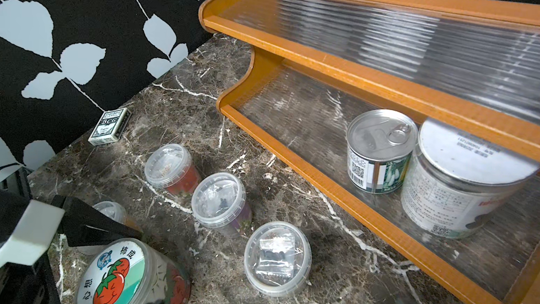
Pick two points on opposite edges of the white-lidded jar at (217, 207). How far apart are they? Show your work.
Actual size ≈ 6.6 cm
Edge pixels: (193, 214), (246, 199)
Apparent size = √((246 − 193)² + (214 − 199)²) = 55 px
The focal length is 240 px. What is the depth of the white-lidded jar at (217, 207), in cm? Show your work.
Depth = focal length × actual size / apparent size = 240 × 6.6 / 55 = 28.8 cm
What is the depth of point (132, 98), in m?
0.629
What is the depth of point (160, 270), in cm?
25.6
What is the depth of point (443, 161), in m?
0.188
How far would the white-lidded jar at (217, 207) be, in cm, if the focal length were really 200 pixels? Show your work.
Depth = focal length × actual size / apparent size = 200 × 6.6 / 55 = 24.0 cm
